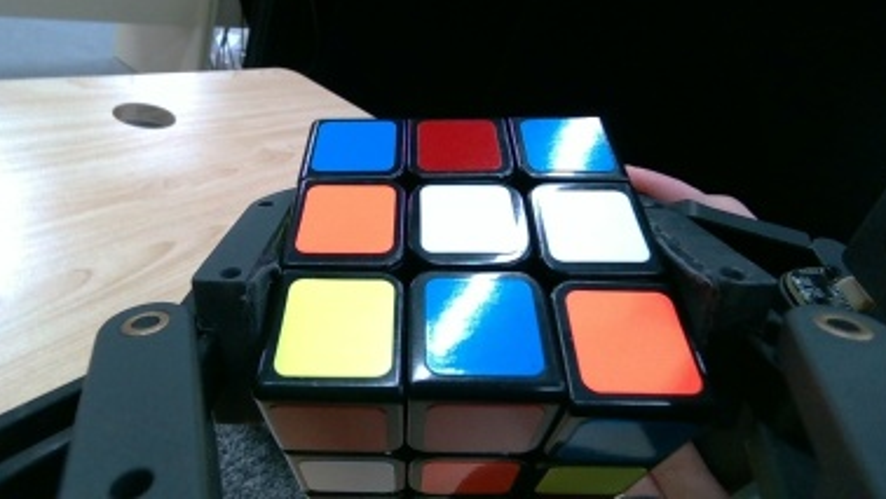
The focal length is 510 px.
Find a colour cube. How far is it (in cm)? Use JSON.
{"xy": [481, 368], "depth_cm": 7.2}
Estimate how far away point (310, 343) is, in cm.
7.7
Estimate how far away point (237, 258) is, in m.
0.080
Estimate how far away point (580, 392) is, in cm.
7.0
